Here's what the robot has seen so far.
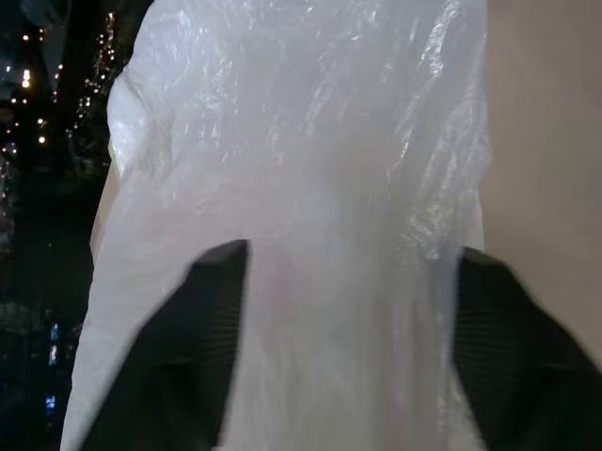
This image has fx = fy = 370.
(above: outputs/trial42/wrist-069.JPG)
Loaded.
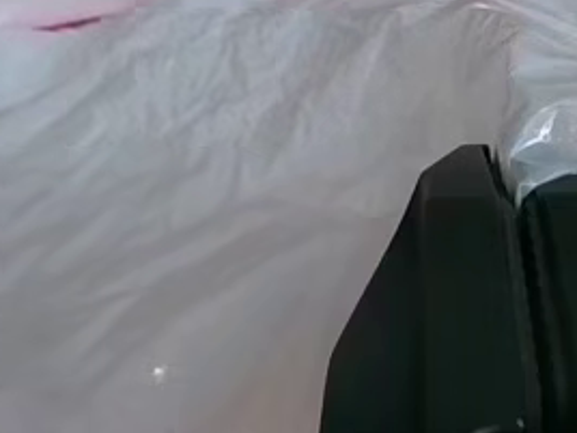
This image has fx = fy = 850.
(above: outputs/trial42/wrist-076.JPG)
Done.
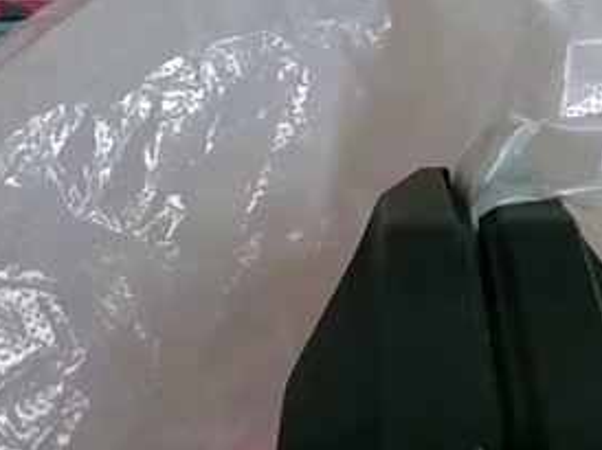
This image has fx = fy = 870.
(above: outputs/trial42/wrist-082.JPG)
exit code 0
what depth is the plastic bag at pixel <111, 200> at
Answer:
114 millimeters
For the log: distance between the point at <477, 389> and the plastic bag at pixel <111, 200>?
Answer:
66 millimeters
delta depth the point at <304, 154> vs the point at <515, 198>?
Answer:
35 millimeters
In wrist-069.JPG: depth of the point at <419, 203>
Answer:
100 millimeters
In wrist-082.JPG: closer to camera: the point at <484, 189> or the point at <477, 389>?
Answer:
the point at <477, 389>
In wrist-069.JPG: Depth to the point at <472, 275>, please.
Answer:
82 millimeters
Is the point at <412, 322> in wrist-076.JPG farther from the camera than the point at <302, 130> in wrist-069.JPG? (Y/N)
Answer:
N
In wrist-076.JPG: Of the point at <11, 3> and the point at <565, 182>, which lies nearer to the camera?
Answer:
the point at <565, 182>
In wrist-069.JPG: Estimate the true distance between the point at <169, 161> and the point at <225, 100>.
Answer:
40 millimeters
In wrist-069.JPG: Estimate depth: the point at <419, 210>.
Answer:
100 millimeters
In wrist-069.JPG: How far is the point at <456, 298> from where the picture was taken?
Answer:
87 millimeters
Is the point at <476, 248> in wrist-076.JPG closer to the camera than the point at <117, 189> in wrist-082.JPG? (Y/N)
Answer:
Y
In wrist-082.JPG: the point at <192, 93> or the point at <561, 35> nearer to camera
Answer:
the point at <561, 35>
